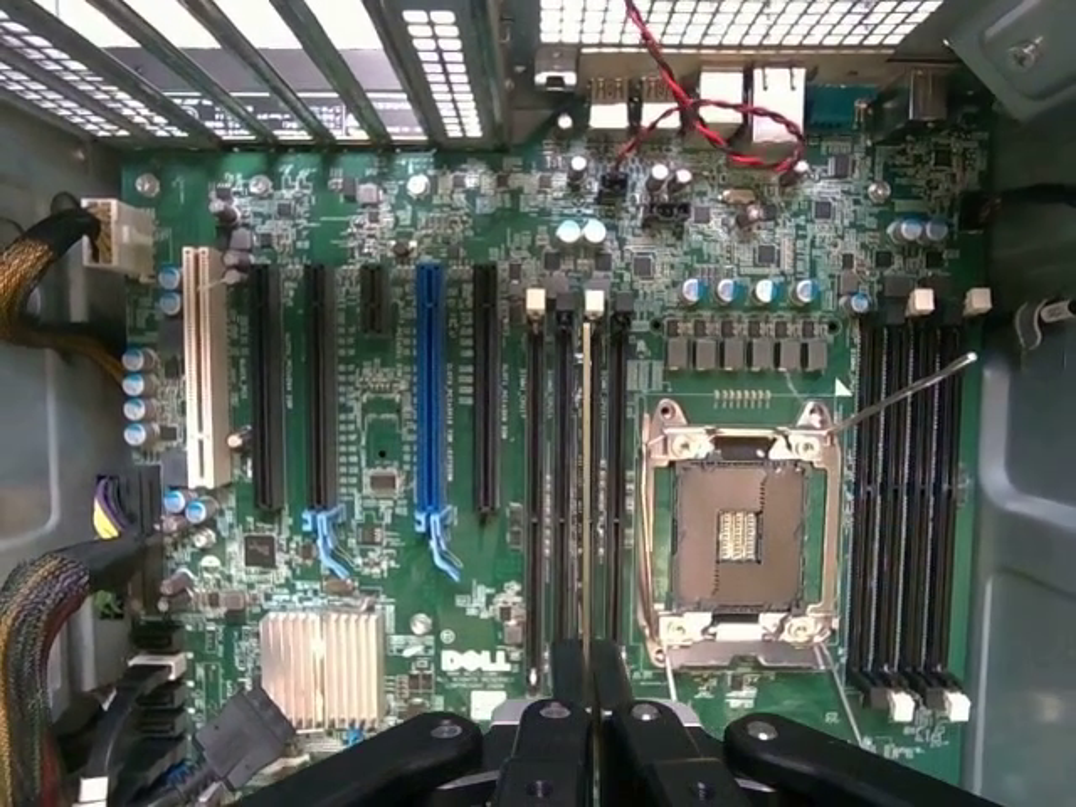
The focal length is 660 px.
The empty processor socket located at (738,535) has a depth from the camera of 25.5 centimeters.
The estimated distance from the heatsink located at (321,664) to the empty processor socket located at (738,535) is 16.8 centimeters.
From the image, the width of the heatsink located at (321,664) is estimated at 4.6 centimeters.
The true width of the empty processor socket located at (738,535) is 4.8 centimeters.
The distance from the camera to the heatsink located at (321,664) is 25.4 centimeters.
